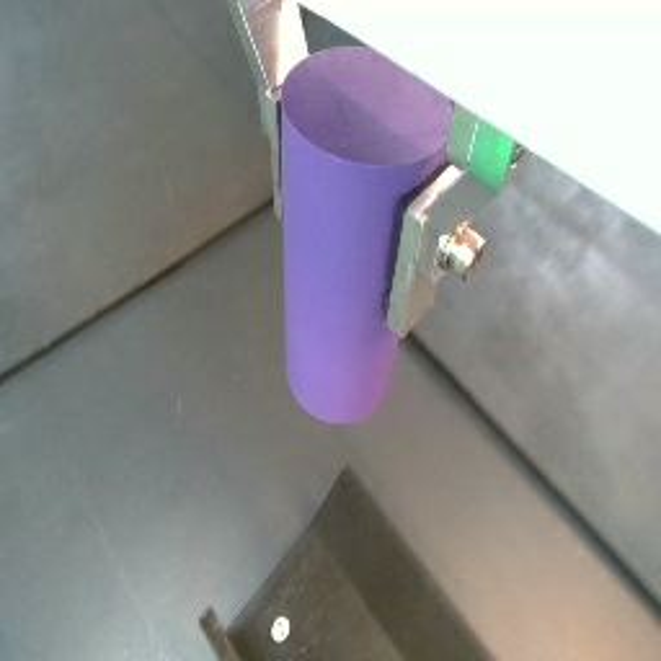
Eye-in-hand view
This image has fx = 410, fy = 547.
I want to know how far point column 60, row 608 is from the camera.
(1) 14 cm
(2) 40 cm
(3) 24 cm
3
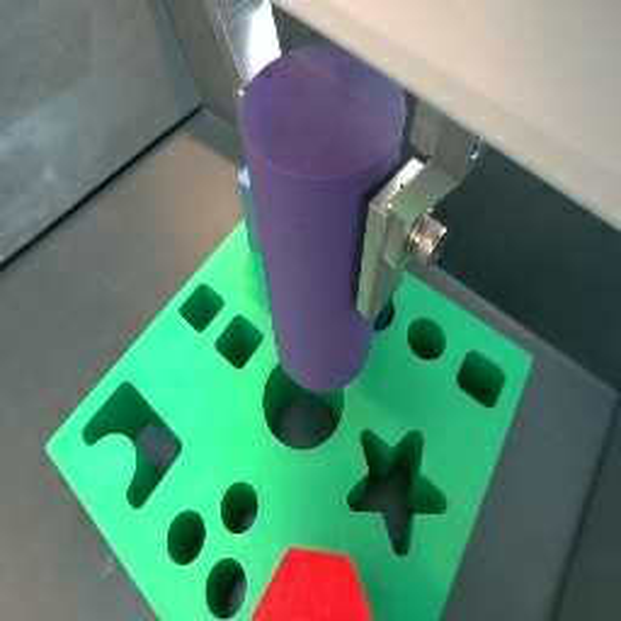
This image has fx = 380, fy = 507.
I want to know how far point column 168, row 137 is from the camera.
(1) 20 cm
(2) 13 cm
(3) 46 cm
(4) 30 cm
3
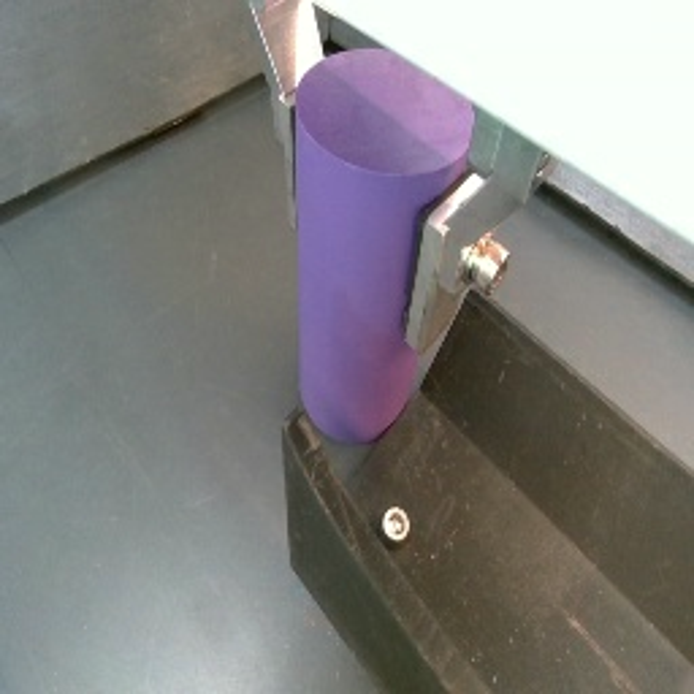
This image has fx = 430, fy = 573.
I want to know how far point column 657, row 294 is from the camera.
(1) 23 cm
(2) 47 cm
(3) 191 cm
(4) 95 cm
1
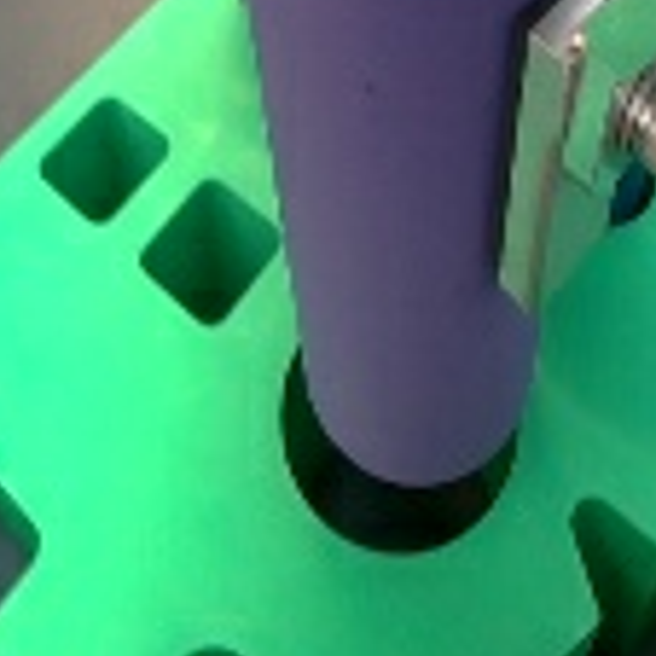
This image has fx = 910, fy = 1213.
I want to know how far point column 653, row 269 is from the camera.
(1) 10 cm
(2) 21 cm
2
